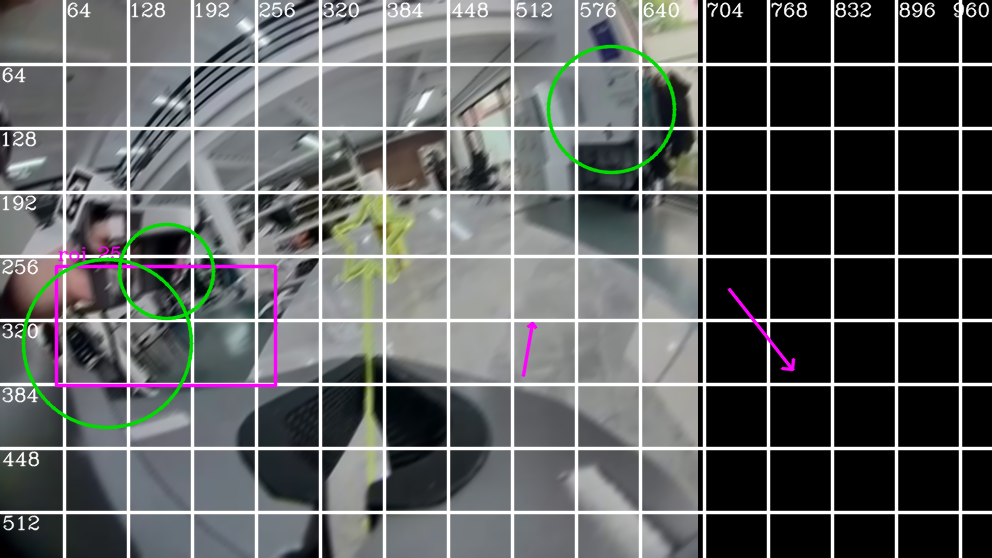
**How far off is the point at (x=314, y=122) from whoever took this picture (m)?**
approximately 3.18 meters

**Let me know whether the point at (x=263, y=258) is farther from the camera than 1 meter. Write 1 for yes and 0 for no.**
1

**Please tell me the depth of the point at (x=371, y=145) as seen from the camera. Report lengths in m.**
approximately 4.82 meters

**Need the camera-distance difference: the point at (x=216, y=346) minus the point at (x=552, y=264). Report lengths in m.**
approximately 2.11 meters

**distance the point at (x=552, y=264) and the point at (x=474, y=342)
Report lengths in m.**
approximately 0.22 meters

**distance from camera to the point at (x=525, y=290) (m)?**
approximately 0.25 meters

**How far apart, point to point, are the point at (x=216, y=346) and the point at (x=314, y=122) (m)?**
approximately 4.02 meters

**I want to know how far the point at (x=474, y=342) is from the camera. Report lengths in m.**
approximately 0.23 meters

